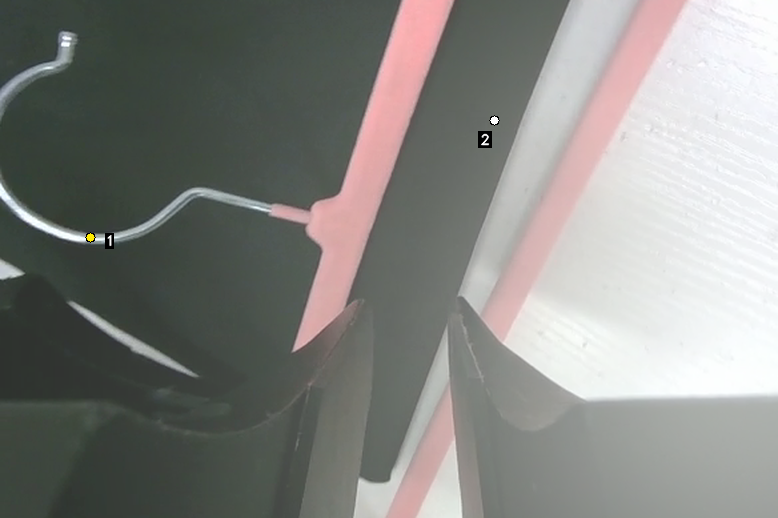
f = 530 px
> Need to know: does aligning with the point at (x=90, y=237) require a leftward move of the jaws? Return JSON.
{"result": true}
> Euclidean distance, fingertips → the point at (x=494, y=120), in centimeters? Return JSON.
{"result_cm": 6.3}
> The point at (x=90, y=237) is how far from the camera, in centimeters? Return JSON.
{"result_cm": 22.9}
